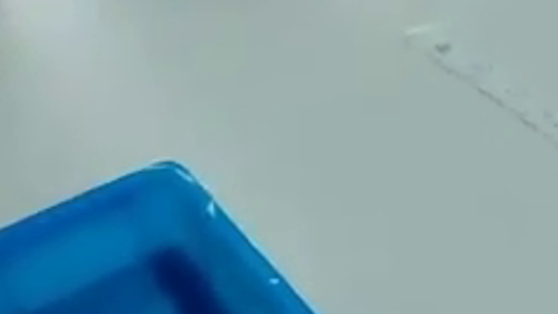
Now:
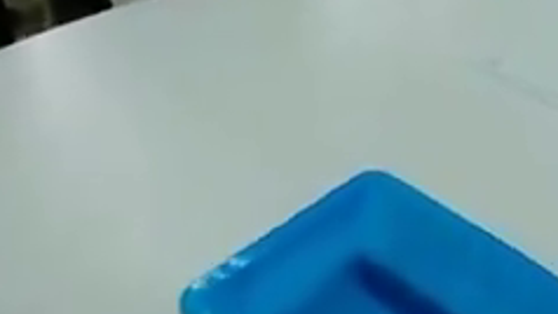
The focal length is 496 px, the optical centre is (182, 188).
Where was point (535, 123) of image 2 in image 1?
[461, 126]
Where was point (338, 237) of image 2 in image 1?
[131, 227]
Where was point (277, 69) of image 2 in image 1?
[197, 35]
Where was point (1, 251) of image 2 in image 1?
out of view
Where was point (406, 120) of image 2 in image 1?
[305, 104]
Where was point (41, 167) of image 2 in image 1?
out of view
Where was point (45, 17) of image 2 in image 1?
out of view
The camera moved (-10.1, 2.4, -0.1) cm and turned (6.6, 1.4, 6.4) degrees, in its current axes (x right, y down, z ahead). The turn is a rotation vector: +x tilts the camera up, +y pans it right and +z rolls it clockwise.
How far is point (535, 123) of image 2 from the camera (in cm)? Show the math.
Same point in image 1: (461, 126)
Lens distortion: too large to triangulate
Depth by eye ≈ 33.8 cm
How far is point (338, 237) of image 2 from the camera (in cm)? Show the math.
Same point in image 1: (131, 227)
Lens distortion: too large to triangulate
Depth by eye ≈ 22.9 cm
